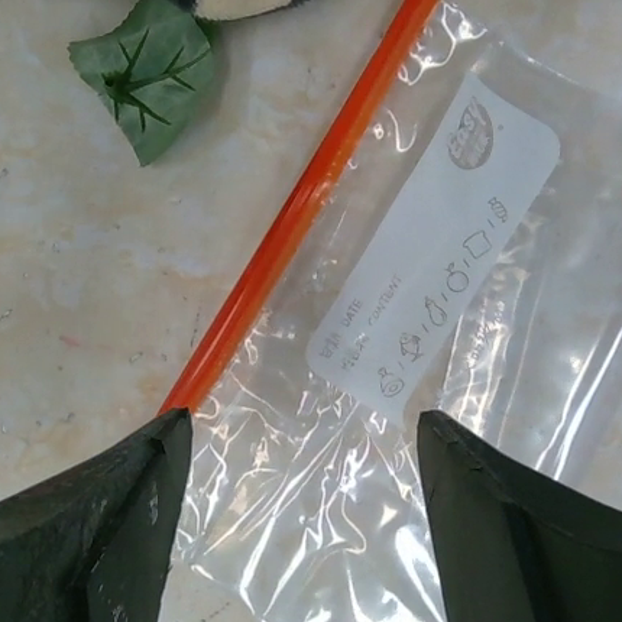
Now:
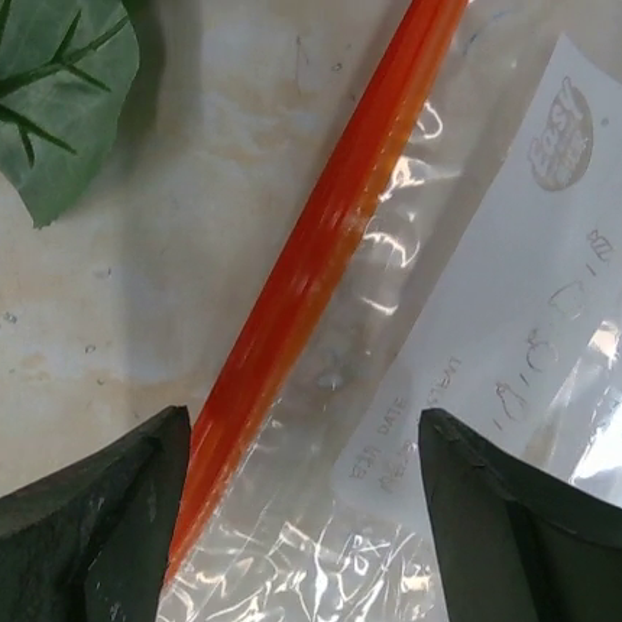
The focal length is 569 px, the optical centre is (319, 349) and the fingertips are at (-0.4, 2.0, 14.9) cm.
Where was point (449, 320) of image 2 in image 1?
[392, 249]
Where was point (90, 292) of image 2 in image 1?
[166, 213]
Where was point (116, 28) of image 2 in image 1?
[202, 56]
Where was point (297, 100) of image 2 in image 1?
[305, 104]
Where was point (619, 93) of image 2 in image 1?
[510, 110]
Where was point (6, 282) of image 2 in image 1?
[117, 203]
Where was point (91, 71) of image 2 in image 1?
[185, 79]
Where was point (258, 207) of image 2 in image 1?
[275, 168]
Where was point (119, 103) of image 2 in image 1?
[199, 98]
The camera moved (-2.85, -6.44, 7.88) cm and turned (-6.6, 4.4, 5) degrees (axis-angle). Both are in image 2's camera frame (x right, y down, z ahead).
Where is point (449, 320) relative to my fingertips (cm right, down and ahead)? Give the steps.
Match in image 1: (392, 249)
Lens distortion: small
With the camera's turn undone = (392, 249) rotated by (6.6, -4.4, -5) degrees = (337, 176)
Disparity in y = 176 − 320 = -144 px
Pixels from centre = 176 − 349 = -173 px
Depth = (focal length × move down − pixels from centre × move ahead) / disparity = (569 × (-6.44) − (-173) × 7.88) / (-144) = (-3664.36 − (-1363.24)) / (-144) = -2301.12 / (-144) = 16.0 cm
Right of the camera = (x − centre x) × depth / focal length = (449 − 319) × 16.0 / 569 = 3.7 cm
Down from the camera = (y − centre y) × depth / focal length = (320 − 349) × 16.0 / 569 = -0.8 cm
Offset = (right, down, depth) − fingertips = (3.7, -0.8, 16.0) − (-0.4, 2.0, 14.9) = (4.1, -2.8, 1.1) cm
Between the fingers? no
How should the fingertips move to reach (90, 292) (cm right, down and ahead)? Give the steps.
Match in image 1: (166, 213)
Lens distortion: small
With the camera's turn undone = (166, 213) rotated by (6.6, -4.4, -5) degrees = (97, 154)
Disparity in y = 154 − 292 = -138 px
Pixels from centre = 154 − 349 = -195 px
Depth = (focal length × move down − pixels from centre × move ahead) / disparity = (569 × (-6.44) − (-195) × 7.88) / (-138) = (-3664.36 − (-1536.6)) / (-138) = -2127.76 / (-138) = 15.4 cm
Right of the camera = (x − centre x) × depth / focal length = (90 − 319) × 15.4 / 569 = -6.2 cm
Down from the camera = (y − centre y) × depth / focal length = (292 − 349) × 15.4 / 569 = -1.5 cm
Offset = (right, down, depth) − fingertips = (-6.2, -1.5, 15.4) − (-0.4, 2.0, 14.9) = (-5.8, -3.5, 0.5) cm
Between the fingers? no
